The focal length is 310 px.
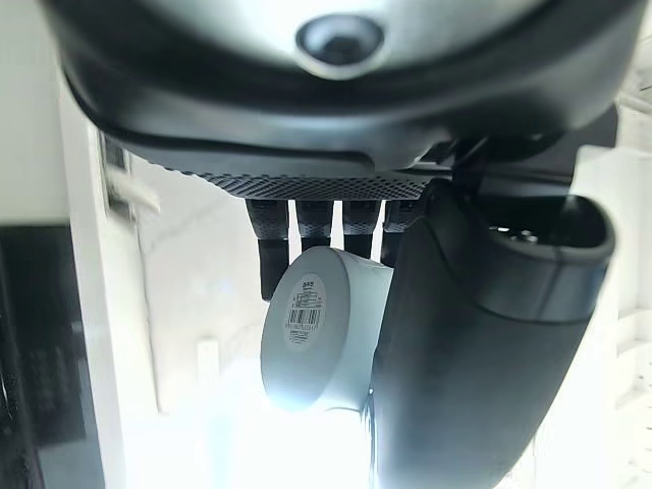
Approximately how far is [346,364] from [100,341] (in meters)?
0.638

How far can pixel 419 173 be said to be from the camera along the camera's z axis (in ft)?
0.283

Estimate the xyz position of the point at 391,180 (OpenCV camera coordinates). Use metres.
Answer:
(0.016, -0.024, 0.095)

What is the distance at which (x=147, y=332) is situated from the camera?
2.494 ft

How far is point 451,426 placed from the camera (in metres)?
0.072

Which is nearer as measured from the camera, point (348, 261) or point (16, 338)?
point (348, 261)

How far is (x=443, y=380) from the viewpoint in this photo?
0.068m

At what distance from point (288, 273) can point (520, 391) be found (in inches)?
3.47

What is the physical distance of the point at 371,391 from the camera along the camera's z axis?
88 mm

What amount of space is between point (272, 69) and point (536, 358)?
0.241 ft

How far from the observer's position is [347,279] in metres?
0.098

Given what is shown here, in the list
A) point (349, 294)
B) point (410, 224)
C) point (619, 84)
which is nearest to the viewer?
point (619, 84)

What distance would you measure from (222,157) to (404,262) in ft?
0.151

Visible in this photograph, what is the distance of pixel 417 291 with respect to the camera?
0.226ft

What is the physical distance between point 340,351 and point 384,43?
75 millimetres

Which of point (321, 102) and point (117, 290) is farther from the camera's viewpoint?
point (117, 290)

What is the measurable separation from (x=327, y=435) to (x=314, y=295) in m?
0.043

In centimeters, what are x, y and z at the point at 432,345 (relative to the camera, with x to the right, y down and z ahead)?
(2.0, 1.9, 6.7)

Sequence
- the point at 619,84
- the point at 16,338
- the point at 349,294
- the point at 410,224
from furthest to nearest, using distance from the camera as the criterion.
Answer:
the point at 16,338 → the point at 349,294 → the point at 410,224 → the point at 619,84

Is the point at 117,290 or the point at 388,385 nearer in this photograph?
the point at 388,385

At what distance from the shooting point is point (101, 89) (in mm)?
51

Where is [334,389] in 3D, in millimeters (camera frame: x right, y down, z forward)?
(-1, 38, 89)

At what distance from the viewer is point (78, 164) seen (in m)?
0.540
